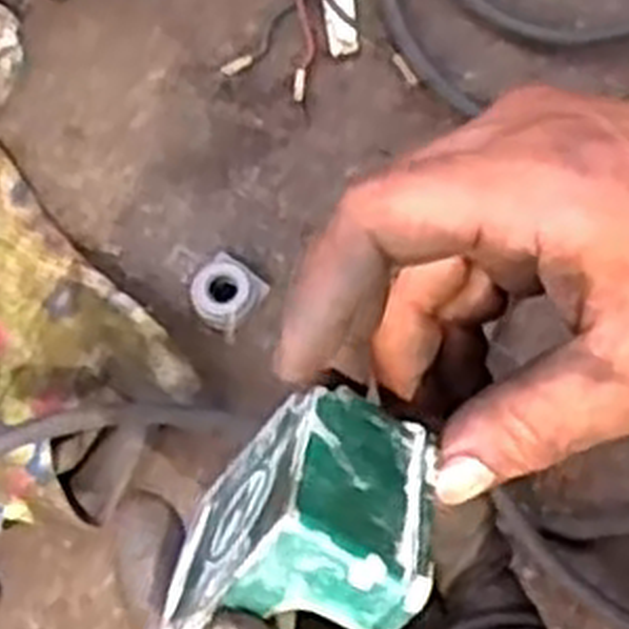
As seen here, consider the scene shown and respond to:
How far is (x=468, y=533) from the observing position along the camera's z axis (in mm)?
346

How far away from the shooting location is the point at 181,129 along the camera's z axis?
1.884 ft

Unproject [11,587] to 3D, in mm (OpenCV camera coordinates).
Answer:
(-121, 110, 527)

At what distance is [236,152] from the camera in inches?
22.60

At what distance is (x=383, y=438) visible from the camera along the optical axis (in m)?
0.315

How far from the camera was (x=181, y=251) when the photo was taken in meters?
0.562

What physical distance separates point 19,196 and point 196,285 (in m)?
0.088

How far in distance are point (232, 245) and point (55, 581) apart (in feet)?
0.518

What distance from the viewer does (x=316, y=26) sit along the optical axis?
583 millimetres

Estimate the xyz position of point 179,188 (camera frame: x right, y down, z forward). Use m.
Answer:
(-0.058, -0.055, 0.569)

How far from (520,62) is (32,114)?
0.720 ft

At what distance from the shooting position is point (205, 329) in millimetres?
553

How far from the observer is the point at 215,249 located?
56.2 centimetres

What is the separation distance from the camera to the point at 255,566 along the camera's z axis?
28.1 cm

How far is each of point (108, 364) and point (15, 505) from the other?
0.218 feet

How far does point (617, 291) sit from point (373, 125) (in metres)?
0.293

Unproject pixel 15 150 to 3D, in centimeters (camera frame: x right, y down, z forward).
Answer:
(-13.1, -7.2, 57.8)
